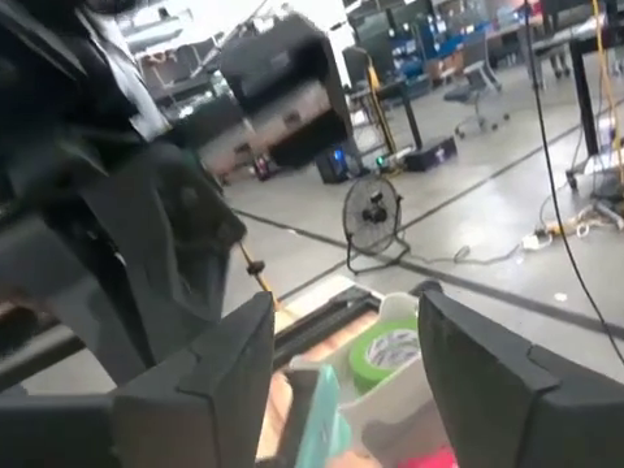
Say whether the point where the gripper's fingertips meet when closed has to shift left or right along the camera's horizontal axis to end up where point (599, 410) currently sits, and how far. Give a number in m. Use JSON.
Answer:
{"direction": "right", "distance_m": 0.025}

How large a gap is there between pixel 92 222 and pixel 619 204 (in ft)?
9.48

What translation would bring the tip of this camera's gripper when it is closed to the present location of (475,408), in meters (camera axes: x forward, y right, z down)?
(-0.031, 0.020, 0.013)

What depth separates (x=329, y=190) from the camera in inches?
202.07

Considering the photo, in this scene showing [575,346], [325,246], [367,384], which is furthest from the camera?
[325,246]

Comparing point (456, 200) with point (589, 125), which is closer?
point (589, 125)

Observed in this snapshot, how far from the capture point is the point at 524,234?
254.7 cm

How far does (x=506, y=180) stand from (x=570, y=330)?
206.5 centimetres

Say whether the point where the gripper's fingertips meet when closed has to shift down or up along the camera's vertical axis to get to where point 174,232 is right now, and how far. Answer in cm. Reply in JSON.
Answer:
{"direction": "up", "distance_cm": 2.0}

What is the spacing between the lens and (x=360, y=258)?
315.8 centimetres

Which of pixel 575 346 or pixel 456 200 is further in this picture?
pixel 456 200

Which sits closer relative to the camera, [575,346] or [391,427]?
[391,427]

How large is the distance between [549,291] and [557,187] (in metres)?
1.31

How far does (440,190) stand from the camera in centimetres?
383.7

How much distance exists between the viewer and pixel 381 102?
178.14 inches

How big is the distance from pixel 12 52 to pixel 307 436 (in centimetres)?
12.5

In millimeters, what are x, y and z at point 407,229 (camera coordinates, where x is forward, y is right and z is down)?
(3315, 747, -35)

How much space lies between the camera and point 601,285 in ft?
6.14

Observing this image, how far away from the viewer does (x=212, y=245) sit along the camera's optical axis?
0.15 meters

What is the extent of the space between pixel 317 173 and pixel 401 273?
11.522ft

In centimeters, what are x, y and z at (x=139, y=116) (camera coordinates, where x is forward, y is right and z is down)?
(14.4, -5.9, -4.0)

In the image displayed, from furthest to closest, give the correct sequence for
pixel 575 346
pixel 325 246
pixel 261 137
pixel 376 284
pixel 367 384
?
pixel 325 246, pixel 376 284, pixel 575 346, pixel 367 384, pixel 261 137

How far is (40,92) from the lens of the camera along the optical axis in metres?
0.12

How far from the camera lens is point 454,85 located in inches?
221.13

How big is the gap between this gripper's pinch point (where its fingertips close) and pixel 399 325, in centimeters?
50.4

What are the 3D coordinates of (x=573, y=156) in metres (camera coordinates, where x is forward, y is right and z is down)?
(3.291, 2.048, -0.605)

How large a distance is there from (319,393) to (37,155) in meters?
0.11
